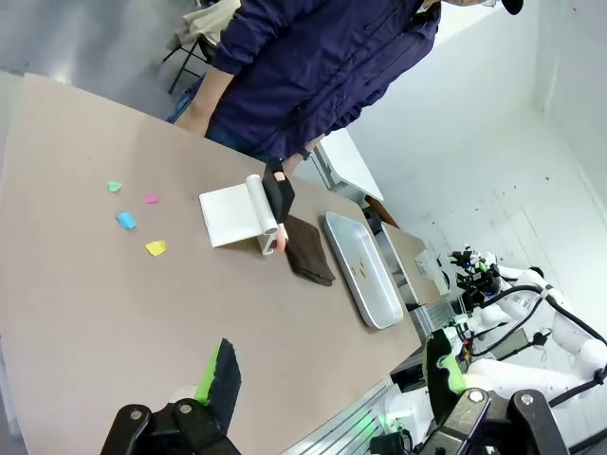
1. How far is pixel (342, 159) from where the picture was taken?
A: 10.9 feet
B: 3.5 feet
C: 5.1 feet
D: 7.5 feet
C
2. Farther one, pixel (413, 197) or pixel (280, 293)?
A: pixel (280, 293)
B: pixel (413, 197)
B
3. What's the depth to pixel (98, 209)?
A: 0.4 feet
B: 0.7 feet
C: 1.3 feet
C
